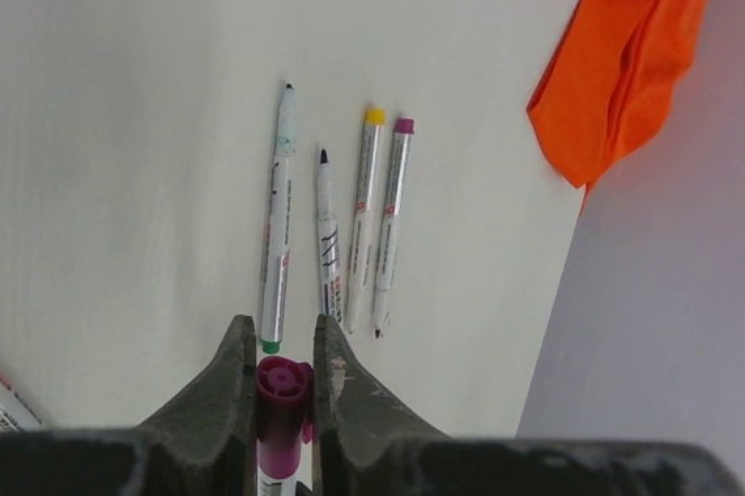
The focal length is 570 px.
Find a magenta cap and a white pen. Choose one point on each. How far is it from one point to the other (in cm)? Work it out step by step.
Magenta cap: at (272, 410), depth: about 8.5 cm
White pen: at (403, 128), depth: about 30.9 cm
Offset across the image: about 11.2 cm
Depth offset = 30.9 - 8.5 = 22.4 cm
Distance = sqrt(offset across the image^2 + depth offset^2) = sqrt(11.2^2 + 22.4^2) = 25.0 cm
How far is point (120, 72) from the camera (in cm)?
19.7
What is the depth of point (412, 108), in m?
0.32
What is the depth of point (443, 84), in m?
0.34
